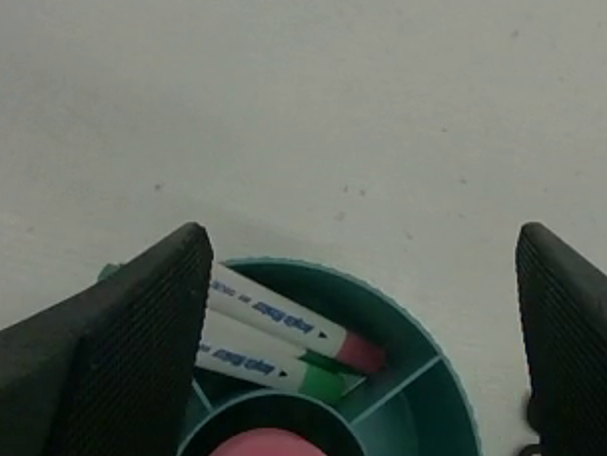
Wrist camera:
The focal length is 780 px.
Estimate the distance from the camera to point (378,151). [millimetres] -> 383 mm
Estimate the distance from the camera to point (378,343). [millimetres] -> 302 mm
Estimate the distance from the camera to point (452,283). [millimetres] -> 375 mm
Estimate the distance from the camera to point (422,5). [millimetres] -> 402 mm
Estimate the distance from the camera to point (144,293). [millimetres] -> 117 mm
Estimate the distance from the camera to point (552,99). [millimetres] -> 402 mm
